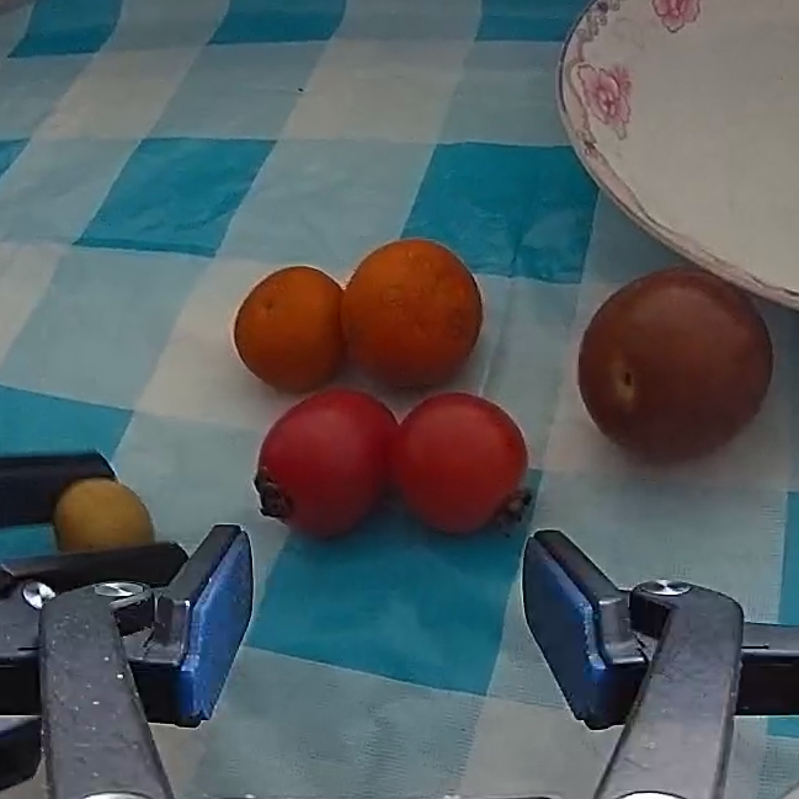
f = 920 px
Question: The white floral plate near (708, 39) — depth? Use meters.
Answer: ~0.267 metres

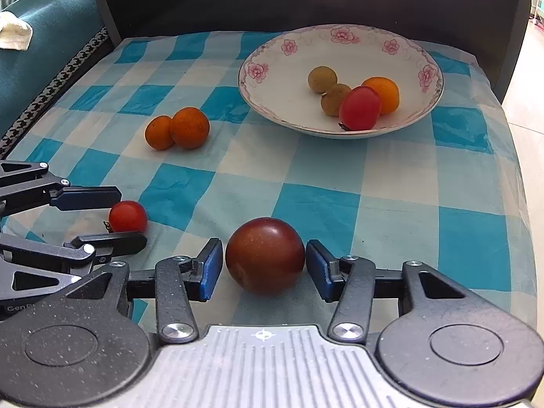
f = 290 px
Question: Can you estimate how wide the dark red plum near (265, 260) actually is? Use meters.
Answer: ~0.036 metres

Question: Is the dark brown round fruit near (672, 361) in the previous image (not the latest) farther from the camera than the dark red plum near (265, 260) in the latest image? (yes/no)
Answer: yes

